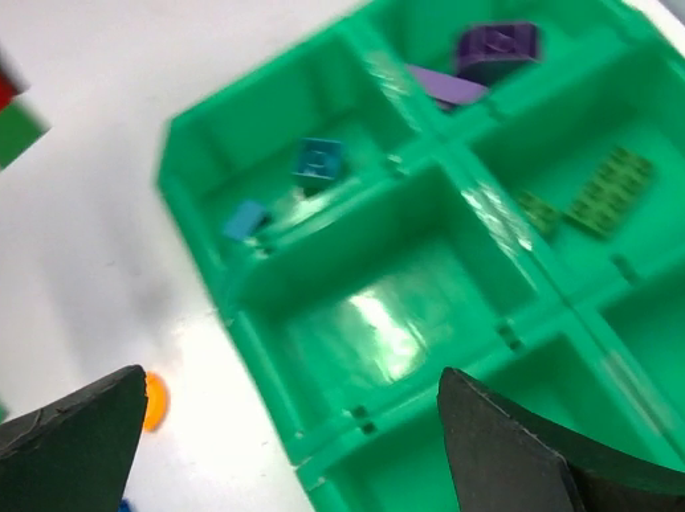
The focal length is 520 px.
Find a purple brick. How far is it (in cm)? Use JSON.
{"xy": [493, 49], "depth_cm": 36.2}
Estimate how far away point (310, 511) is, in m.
0.35
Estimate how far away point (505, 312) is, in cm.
33.9
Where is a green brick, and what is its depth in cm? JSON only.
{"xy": [13, 131], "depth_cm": 24.9}
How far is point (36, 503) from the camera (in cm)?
9.1
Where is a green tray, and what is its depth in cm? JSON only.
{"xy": [394, 277], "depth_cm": 37.6}
